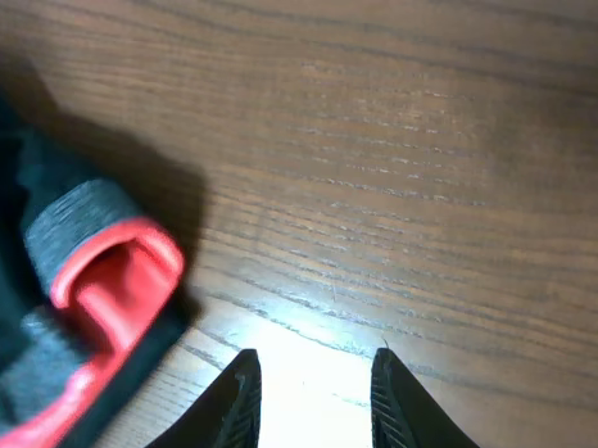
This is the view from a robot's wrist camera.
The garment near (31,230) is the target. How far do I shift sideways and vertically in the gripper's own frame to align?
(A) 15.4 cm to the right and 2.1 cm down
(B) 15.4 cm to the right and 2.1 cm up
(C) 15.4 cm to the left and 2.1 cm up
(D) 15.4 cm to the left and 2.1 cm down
(D)
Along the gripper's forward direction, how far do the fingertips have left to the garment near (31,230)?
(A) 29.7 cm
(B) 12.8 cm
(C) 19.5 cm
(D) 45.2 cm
(B)
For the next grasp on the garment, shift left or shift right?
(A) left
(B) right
(A)
